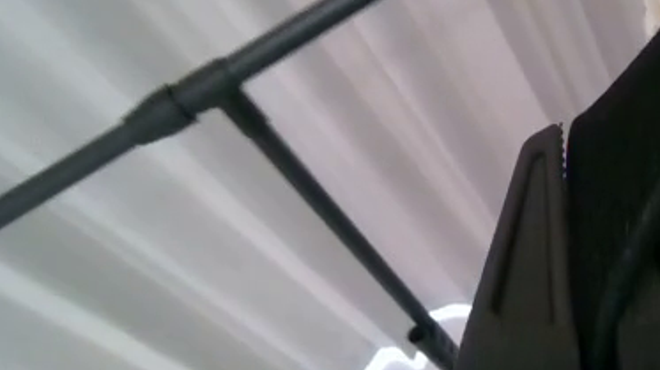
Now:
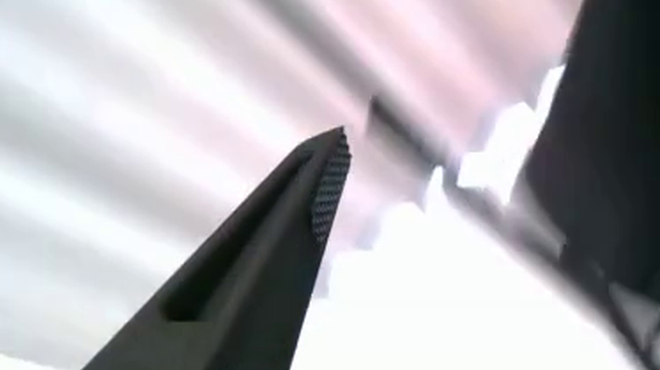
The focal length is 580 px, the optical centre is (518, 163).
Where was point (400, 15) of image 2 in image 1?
[421, 192]
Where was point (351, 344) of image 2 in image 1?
out of view
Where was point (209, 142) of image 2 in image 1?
[221, 297]
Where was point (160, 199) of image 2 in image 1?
[161, 349]
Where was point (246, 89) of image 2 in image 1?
[267, 251]
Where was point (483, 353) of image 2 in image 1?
out of view
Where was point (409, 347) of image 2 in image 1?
out of view
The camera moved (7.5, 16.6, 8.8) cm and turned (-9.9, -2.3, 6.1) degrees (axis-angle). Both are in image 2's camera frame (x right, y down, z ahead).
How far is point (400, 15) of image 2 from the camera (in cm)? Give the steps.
In image 1: (421, 192)
Lens distortion: small
With the camera's turn undone = (421, 192) rotated by (9.9, 2.3, -6.1) degrees = (443, 101)
Disparity in y = 101 - 15 = 86 px
Pixels from centre = 101 - 163 = -62 px
Depth = (focal length × move down - pixels from centre × move ahead) / disparity = (580 × 16.6 - (-62) × 8.8) / 86 = (9628 - (-545.6)) / 86 = 10173.6 / 86 = 118.3 cm
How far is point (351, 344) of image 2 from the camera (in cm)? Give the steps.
In image 1: out of view, so can't triangulate
Depth by eye ≈ 137.8 cm
